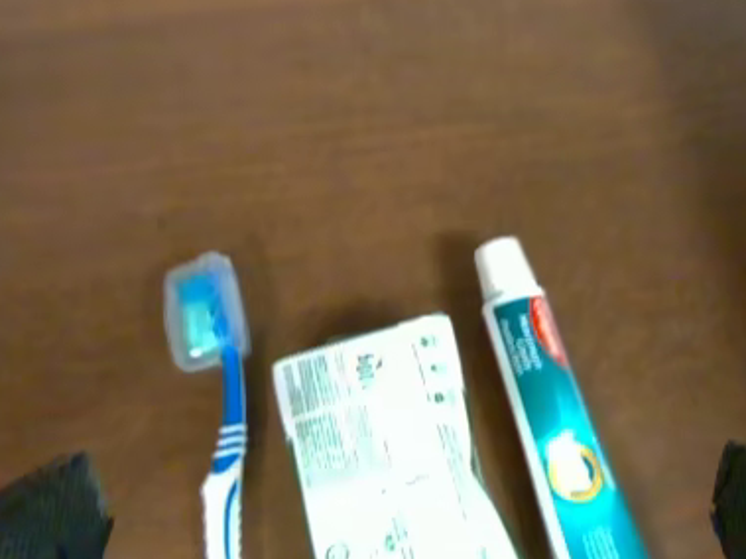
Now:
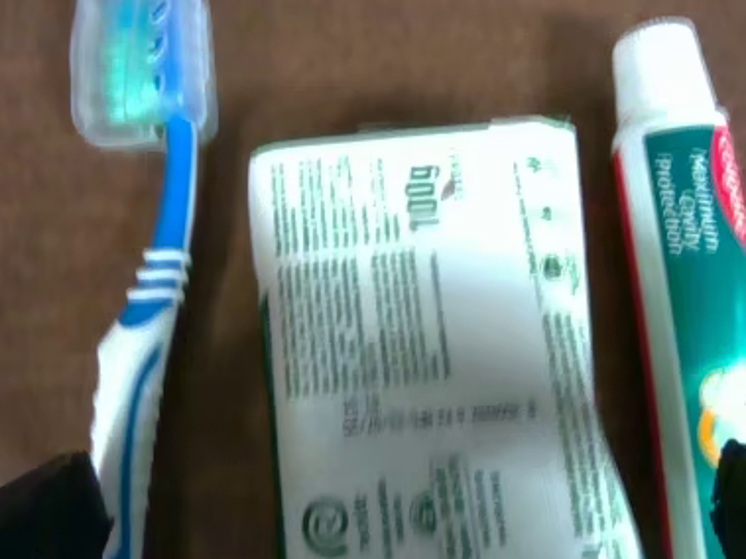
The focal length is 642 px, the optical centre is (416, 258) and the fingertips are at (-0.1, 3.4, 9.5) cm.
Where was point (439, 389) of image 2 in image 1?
[387, 474]
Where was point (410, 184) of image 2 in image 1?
[358, 365]
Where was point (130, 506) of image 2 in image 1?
out of view
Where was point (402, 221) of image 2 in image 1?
[357, 386]
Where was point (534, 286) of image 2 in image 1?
[430, 410]
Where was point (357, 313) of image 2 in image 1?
[339, 440]
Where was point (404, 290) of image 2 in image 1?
[362, 423]
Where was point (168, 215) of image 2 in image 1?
[230, 405]
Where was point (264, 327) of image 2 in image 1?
[292, 456]
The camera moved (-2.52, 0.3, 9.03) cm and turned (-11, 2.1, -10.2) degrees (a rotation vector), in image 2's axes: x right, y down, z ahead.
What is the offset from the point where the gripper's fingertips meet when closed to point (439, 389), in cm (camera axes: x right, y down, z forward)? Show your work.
In image 1: (387, 474)
Lens distortion: small
Corrected for the turn = (387, 474) rotated by (11, -2.1, 10.2) degrees = (340, 335)
Shift in x = 340 − 439 = -99 px
Pixels from centre = 340 − 416 = -76 px
Depth = (focal length × move right − pixels from centre × move ahead) / shift = (642 × (-2.52) − (-76) × 9.03) / (-99) = (-1617.84 − (-686.28)) / (-99) = -931.56 / (-99) = 9.4 cm
Right of the camera = (x − centre x) × depth / focal length = (439 − 416) × 9.4 / 642 = 0.3 cm
Down from the camera = (y − centre y) × depth / focal length = (389 − 258) × 9.4 / 642 = 1.9 cm
From the fingertips = (right, down, depth) − fingertips = (0.3, 1.9, 9.4) − (-0.1, 3.4, 9.5) = (0.4, -1.5, -0.1) cm
Is that point where the fingertips would close? maybe
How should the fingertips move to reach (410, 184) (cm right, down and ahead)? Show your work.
In image 1: (358, 365)
Lens distortion: small
Corrected for the turn = (358, 365) rotated by (11, -2.1, 10.2) degrees = (328, 228)
Shift in x = 328 − 410 = -82 px
Pixels from centre = 328 − 416 = -88 px
Depth = (focal length × move right − pixels from centre × move ahead) / shift = (642 × (-2.52) − (-88) × 9.03) / (-82) = (-1617.84 − (-794.64)) / (-82) = -823.2 / (-82) = 10.0 cm
Right of the camera = (x − centre x) × depth / focal length = (410 − 416) × 10.0 / 642 = -0.1 cm
Down from the camera = (y − centre y) × depth / focal length = (184 − 258) × 10.0 / 642 = -1.2 cm
From the fingertips = (right, down, depth) − fingertips = (-0.1, -1.2, 10.0) − (-0.1, 3.4, 9.5) = (0.0, -4.6, 0.5) cm
Is that point where the fingertips would close? no
